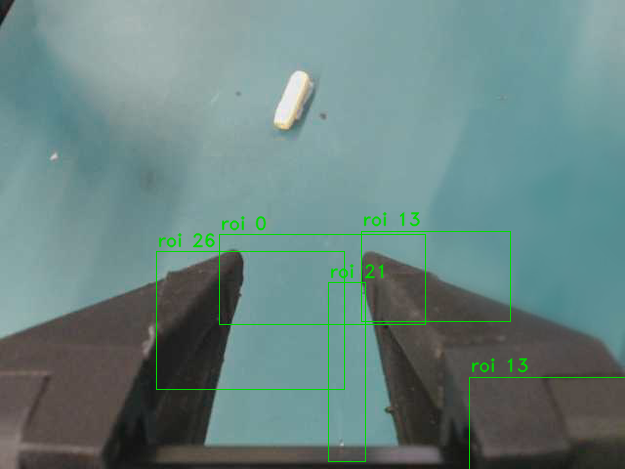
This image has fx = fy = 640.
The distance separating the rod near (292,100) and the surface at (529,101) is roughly 9.7cm.
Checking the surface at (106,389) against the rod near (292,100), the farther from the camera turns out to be the rod near (292,100).
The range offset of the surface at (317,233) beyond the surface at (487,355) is 16.7cm.
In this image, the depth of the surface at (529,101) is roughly 25.9cm.
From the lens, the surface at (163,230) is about 25.2cm away.
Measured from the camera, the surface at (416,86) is 26.3cm away.
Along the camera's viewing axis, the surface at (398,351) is 12.5cm out.
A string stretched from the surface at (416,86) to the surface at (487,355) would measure 19.7cm.
